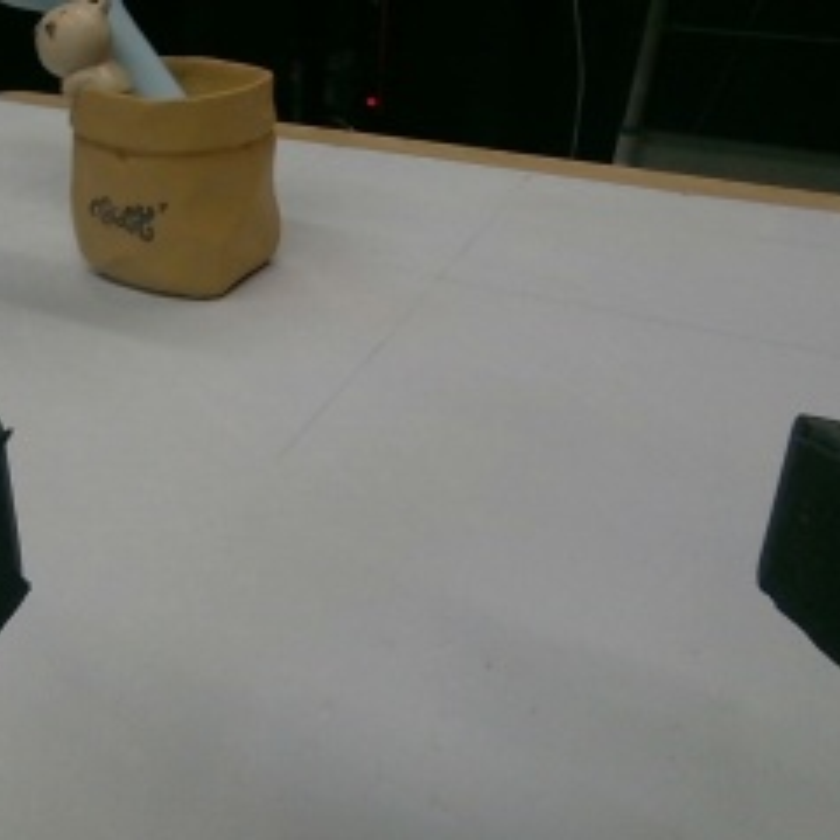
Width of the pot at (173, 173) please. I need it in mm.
78 mm.

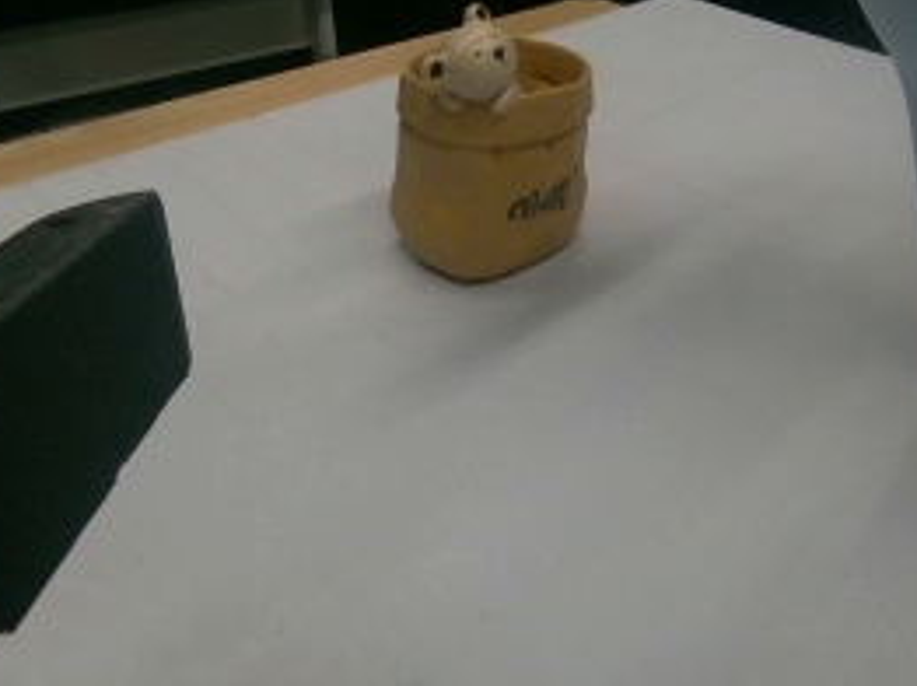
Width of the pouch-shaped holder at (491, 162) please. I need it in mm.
73 mm.

